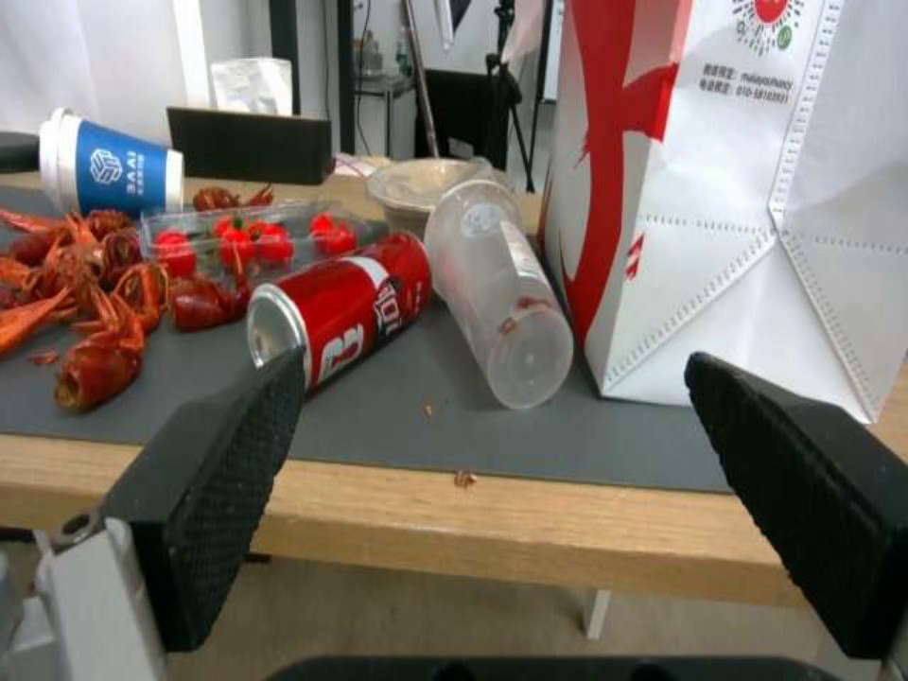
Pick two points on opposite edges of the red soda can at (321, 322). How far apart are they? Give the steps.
Real span ≈ 14.4 cm
Edges: (251, 350), (430, 281)
Span in the image = √((430 - 251)² + (350 - 281)²) = 192 px
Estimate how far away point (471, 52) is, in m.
2.617
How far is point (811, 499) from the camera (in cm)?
8.0
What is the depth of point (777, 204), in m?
0.274
